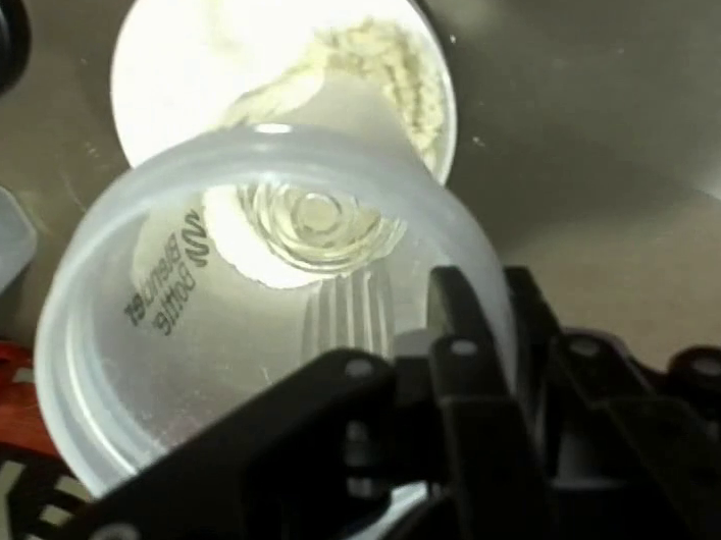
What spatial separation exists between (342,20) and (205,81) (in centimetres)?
7.1

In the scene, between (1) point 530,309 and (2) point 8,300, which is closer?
(1) point 530,309

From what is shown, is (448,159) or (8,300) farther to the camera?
(8,300)

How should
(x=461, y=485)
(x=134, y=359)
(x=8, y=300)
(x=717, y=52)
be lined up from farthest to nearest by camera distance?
(x=8, y=300) → (x=717, y=52) → (x=134, y=359) → (x=461, y=485)

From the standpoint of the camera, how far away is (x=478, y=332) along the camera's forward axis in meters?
0.136

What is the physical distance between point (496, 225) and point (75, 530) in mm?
376

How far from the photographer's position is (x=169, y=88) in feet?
1.144

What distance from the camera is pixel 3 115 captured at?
445mm

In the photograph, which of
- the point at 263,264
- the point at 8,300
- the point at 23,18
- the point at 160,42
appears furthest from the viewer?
the point at 8,300

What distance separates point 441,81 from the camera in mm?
332

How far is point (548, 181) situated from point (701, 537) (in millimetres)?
360

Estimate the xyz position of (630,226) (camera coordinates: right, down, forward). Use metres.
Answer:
(0.155, -0.025, 0.431)

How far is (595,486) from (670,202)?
0.357 meters

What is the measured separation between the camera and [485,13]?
0.380 m

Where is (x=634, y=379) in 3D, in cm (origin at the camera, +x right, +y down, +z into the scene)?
(4.4, 1.7, 12.0)

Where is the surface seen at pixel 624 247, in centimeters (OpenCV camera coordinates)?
(15.4, -1.4, 43.7)

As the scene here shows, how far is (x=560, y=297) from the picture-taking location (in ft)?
1.513

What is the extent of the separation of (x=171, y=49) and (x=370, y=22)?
9.2 centimetres

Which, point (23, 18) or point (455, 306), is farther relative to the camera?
point (23, 18)

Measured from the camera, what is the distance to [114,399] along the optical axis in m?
0.174

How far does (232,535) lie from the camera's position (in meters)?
0.088

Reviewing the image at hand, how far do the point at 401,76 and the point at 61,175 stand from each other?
0.242 m

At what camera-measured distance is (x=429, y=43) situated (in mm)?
324
